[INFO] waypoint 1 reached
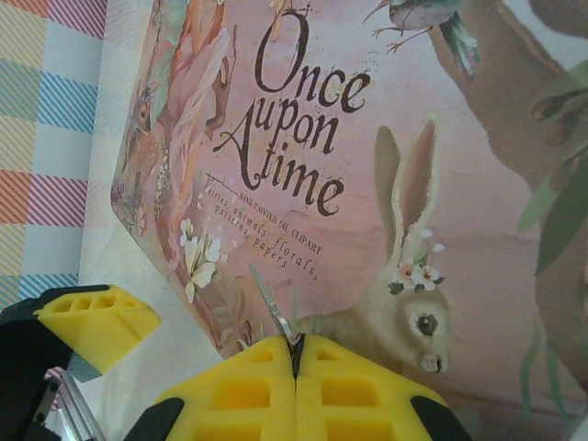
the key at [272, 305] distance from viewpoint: 0.111 m
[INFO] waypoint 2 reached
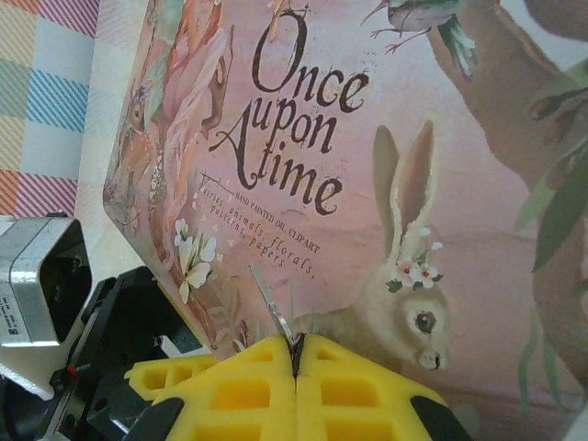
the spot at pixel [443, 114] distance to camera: 0.078 m
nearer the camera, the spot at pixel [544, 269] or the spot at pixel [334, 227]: the spot at pixel [544, 269]
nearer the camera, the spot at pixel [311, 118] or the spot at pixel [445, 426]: the spot at pixel [445, 426]
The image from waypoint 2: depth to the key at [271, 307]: 0.105 m
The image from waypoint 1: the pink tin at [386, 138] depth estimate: 0.087 m
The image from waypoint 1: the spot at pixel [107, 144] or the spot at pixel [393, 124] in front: the spot at pixel [393, 124]
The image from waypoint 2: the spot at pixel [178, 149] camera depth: 0.165 m
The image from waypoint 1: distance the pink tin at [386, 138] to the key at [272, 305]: 0.059 m
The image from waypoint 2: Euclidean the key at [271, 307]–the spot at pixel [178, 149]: 0.095 m
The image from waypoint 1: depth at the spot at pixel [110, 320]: 0.207 m
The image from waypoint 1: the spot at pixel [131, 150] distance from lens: 0.217 m
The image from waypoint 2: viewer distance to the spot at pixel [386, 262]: 0.085 m
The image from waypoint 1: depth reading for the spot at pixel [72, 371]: 0.224 m
